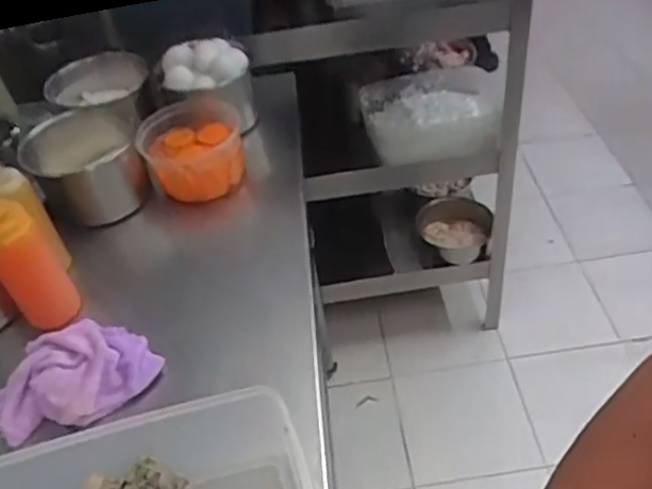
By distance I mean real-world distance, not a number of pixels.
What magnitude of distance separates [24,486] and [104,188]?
406mm

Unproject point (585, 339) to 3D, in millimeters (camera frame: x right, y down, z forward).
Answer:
(641, 235, 1622)

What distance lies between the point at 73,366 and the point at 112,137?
1.302 ft

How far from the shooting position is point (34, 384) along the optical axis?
68.1cm

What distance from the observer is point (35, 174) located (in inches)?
33.63

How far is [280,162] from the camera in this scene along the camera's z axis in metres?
1.070

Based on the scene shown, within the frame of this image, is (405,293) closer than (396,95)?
No

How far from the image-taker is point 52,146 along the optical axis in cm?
96.0

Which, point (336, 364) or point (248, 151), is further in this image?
point (336, 364)

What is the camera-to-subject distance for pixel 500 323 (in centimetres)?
165.0

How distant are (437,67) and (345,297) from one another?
56.6 cm

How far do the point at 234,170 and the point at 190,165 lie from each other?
60 mm

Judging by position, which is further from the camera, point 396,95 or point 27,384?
point 396,95

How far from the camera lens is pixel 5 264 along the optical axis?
728mm

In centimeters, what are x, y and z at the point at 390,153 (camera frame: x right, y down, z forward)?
(12.7, -17.7, 129.3)

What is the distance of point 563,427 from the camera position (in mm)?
1586

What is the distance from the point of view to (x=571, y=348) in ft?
5.297

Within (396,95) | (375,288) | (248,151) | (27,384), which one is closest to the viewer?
(27,384)

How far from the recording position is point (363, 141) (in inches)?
56.49

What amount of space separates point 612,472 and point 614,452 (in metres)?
0.012

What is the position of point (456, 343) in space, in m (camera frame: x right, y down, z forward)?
(0.327, 0.248, 1.653)

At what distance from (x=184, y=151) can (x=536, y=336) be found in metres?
1.048

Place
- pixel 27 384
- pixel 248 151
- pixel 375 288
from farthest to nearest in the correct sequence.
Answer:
pixel 375 288 → pixel 248 151 → pixel 27 384
